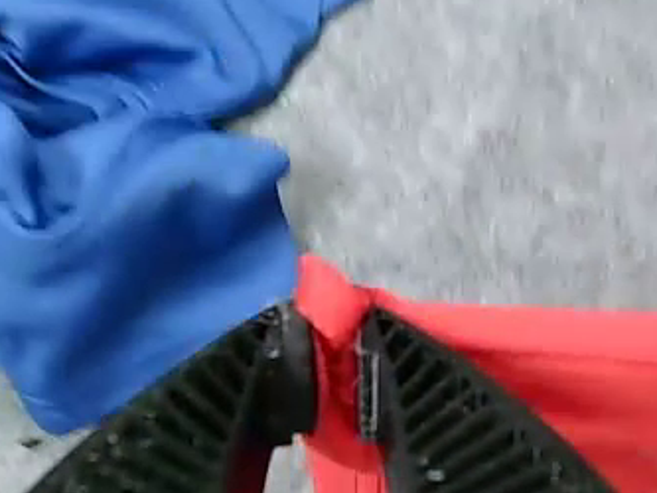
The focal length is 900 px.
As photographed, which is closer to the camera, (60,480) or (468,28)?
(60,480)

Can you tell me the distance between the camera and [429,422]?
0.103m

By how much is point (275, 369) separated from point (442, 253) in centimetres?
22.5

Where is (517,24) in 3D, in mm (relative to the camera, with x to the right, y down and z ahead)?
(78, -91, 363)

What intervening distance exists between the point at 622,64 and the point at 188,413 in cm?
29.8

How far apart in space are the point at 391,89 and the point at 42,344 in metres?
0.164

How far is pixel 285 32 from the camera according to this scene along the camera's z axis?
1.199 feet

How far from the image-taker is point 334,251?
34.2cm

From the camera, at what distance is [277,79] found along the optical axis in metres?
0.361

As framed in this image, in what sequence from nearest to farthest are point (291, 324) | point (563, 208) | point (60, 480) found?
point (60, 480)
point (291, 324)
point (563, 208)

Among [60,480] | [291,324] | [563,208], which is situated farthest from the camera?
[563,208]

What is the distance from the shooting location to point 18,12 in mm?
345

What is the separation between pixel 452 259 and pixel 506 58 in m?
0.088

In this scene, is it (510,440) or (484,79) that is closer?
(510,440)

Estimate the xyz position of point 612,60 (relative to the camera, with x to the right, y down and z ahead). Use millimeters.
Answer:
(115, -75, 356)

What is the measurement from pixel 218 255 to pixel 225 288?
1.2cm

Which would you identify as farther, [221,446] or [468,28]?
[468,28]

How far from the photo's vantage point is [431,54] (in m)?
0.362

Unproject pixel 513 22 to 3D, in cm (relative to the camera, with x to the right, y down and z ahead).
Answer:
(7.7, -9.2, 36.4)

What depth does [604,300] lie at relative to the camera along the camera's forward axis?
0.331 metres

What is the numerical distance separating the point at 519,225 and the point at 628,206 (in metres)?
0.042

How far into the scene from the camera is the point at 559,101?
353 millimetres

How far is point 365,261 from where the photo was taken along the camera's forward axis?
0.341 meters
